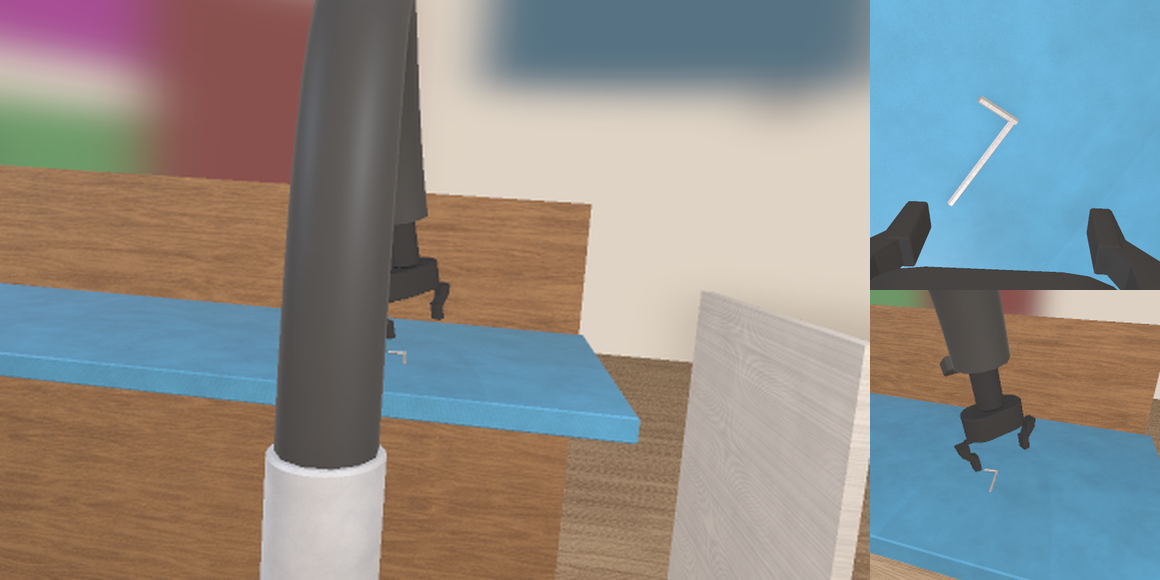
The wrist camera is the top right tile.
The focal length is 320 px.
I'd like the distance from the camera to the hex key at pixel x=990, y=149. Measure in centimeters. Reply in plain English. 18.5 centimetres, roughly.
From pixel x=941, y=165, how far is pixel x=946, y=260 (centimeters)? Reply in plain English. They're about 7.5 centimetres apart.
From the hex key at pixel x=990, y=149, how far is pixel x=1034, y=59 (centimeters)? Reply in plain English. The distance is about 5.6 centimetres.
Depth to pixel x=1034, y=59, please. Measure in centimeters. Reply in plain English. Depth: 17.0 centimetres.
